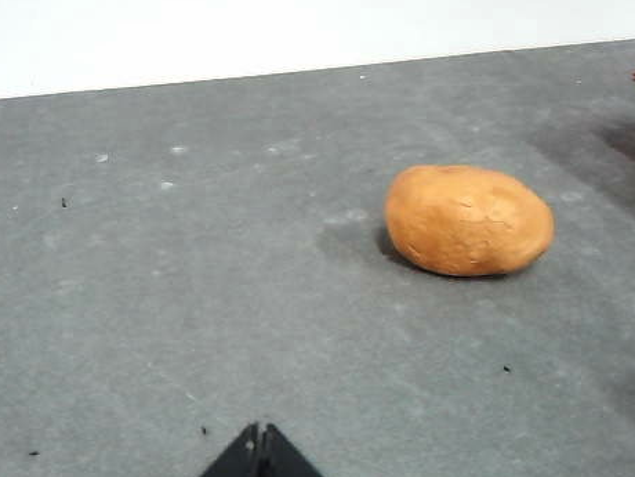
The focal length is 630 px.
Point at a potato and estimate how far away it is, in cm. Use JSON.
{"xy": [468, 220], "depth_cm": 33.8}
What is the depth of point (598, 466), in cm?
25.1
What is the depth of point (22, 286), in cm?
37.3
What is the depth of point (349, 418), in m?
0.277
